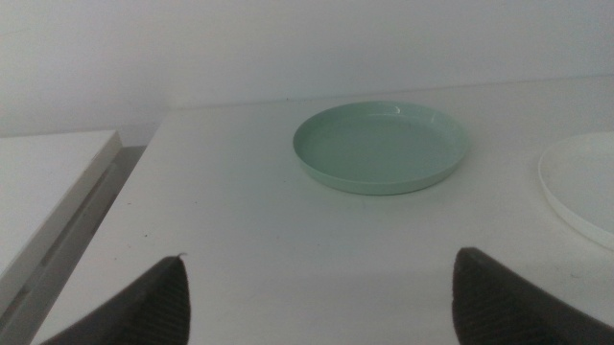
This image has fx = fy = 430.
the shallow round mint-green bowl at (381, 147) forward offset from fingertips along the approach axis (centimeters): 35.8
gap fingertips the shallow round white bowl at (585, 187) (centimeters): 35.7
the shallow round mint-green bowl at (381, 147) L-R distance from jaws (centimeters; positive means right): 7.9
